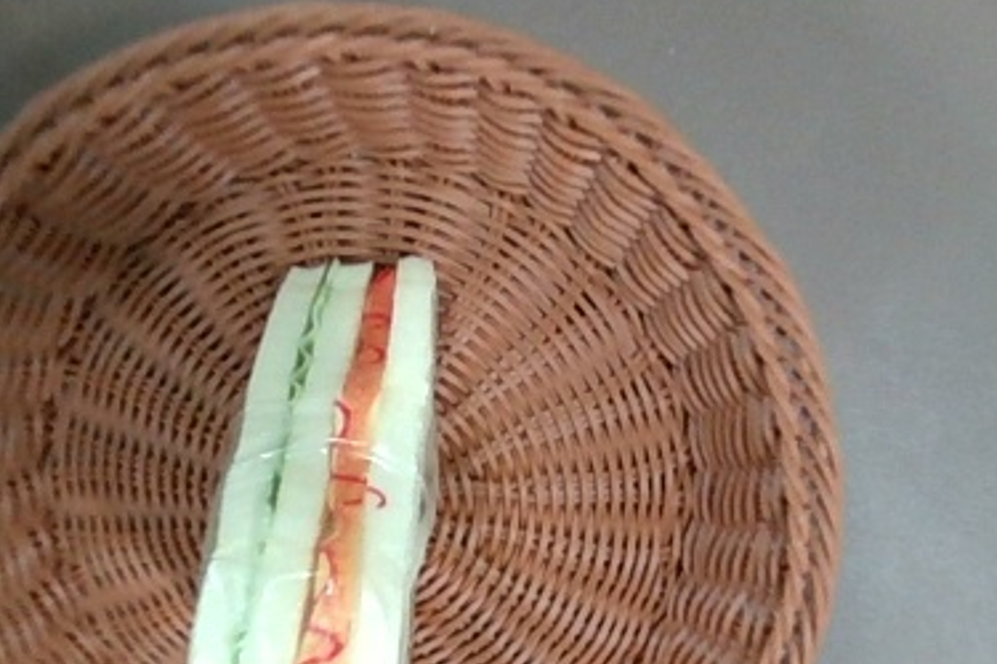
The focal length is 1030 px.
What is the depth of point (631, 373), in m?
0.34
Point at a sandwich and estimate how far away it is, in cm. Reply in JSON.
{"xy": [320, 532], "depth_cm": 25.6}
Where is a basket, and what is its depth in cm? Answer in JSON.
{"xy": [681, 397], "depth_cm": 33.7}
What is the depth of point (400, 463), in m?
0.27
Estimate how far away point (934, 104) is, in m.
0.33
